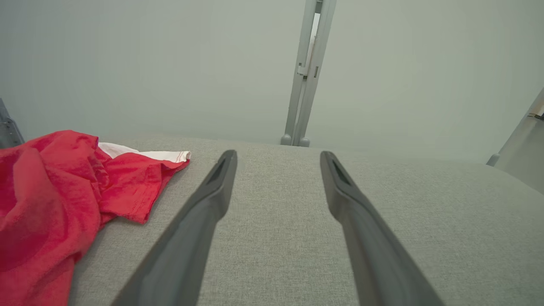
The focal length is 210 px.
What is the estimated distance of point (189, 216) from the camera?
0.069m

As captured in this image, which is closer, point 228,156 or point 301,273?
point 228,156

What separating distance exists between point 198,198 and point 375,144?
872 millimetres

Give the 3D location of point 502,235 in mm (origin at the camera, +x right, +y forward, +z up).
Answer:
(356, 300, -138)

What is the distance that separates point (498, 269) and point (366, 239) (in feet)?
1.148

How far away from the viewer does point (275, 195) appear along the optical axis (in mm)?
314

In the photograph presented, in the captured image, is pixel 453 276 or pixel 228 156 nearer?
pixel 228 156

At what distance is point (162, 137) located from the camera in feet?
1.486

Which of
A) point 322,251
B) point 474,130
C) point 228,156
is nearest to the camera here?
point 228,156

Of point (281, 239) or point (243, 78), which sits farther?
point (243, 78)

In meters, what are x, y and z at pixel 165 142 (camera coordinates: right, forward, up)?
(-0.220, 0.429, 0.009)

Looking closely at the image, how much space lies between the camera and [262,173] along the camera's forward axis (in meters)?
0.359

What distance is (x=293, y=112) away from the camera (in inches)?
29.54

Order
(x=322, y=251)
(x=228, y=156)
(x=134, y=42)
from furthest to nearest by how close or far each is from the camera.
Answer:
1. (x=134, y=42)
2. (x=322, y=251)
3. (x=228, y=156)

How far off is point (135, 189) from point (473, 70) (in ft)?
3.399

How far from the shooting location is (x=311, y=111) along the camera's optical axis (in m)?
0.743

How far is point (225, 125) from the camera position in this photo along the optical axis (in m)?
0.759

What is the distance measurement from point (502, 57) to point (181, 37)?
1.074 metres

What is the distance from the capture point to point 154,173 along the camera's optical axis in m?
0.280

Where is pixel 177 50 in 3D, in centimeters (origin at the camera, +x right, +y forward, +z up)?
(-28.7, 62.3, 29.2)

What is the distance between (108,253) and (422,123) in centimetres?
97.4

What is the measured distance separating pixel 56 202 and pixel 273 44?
61.4cm

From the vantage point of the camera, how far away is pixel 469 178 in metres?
0.448
